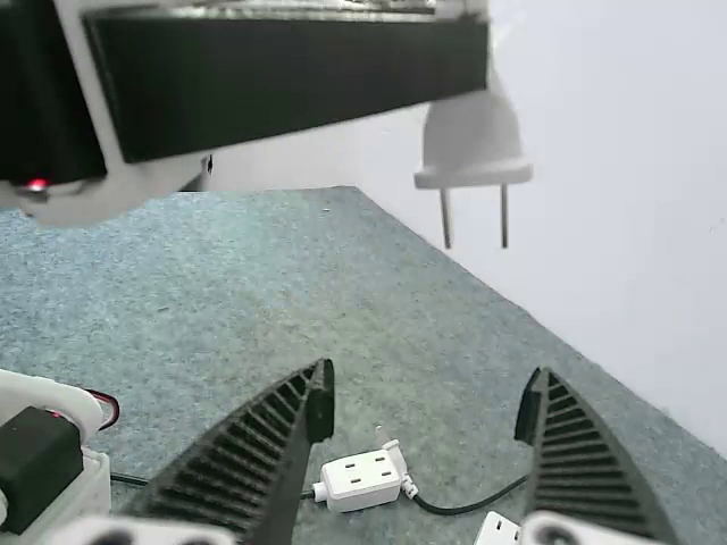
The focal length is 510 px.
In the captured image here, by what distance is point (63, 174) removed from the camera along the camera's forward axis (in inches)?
3.43

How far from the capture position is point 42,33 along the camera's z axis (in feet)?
0.248

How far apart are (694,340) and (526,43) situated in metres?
0.366

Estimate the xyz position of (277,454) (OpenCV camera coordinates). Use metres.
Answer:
(-0.018, 0.033, 0.094)

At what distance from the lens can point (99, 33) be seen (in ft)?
0.249

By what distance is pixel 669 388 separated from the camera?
513 millimetres

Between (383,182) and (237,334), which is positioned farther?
(383,182)

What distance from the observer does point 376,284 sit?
1.986 ft

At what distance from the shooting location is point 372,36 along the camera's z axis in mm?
85

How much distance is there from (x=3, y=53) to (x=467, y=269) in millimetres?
650

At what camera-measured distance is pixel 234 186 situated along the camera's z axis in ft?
4.188

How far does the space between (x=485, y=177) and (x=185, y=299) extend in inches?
17.14

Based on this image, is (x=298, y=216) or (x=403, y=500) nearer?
(x=403, y=500)

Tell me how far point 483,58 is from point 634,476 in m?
0.079

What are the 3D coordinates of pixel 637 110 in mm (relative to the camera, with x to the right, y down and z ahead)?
(259, -160, 504)

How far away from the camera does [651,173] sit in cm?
50.1

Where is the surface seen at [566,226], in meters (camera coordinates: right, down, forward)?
(0.216, -0.053, 0.578)

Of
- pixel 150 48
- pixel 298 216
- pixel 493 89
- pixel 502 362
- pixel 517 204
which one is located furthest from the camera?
pixel 298 216

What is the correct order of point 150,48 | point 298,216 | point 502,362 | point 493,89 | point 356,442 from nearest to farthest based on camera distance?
1. point 150,48
2. point 493,89
3. point 356,442
4. point 502,362
5. point 298,216

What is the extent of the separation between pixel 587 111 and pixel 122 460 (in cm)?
52.9

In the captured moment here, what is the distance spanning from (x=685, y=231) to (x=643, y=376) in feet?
0.507

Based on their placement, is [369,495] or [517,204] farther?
[517,204]

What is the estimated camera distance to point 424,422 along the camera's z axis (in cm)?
42.3
